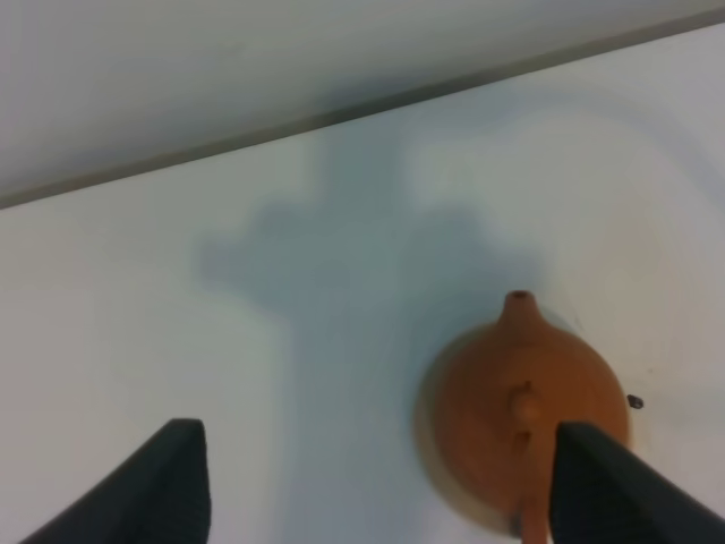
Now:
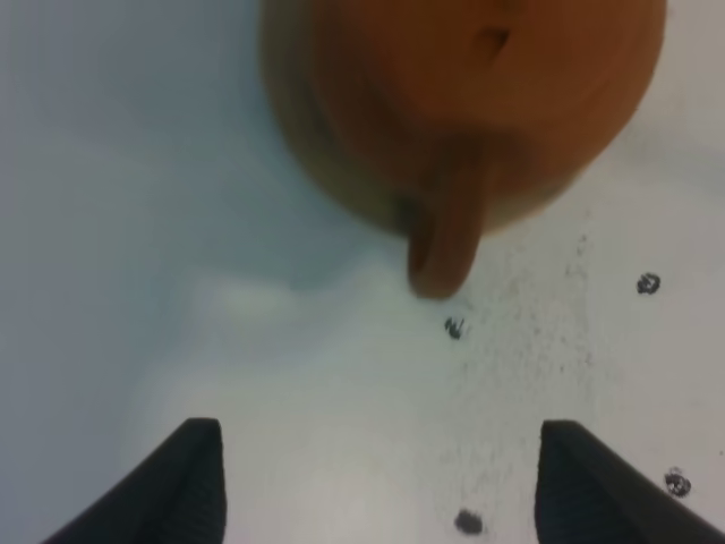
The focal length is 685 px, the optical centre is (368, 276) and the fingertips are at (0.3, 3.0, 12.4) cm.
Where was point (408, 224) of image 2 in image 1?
[518, 531]
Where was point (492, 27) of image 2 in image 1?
[520, 432]
